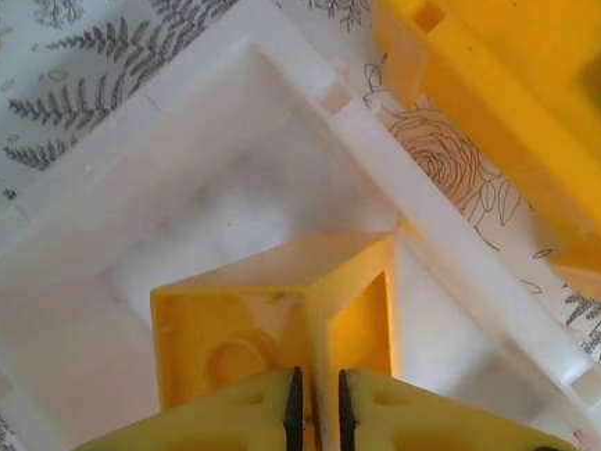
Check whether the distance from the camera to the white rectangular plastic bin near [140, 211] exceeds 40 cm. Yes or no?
No
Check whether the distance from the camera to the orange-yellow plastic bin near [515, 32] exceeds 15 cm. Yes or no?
Yes
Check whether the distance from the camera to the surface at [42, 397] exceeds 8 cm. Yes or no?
Yes
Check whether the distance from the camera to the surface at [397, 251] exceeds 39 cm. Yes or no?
No
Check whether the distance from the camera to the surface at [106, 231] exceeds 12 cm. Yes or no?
Yes
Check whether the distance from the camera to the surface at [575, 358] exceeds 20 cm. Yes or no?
No
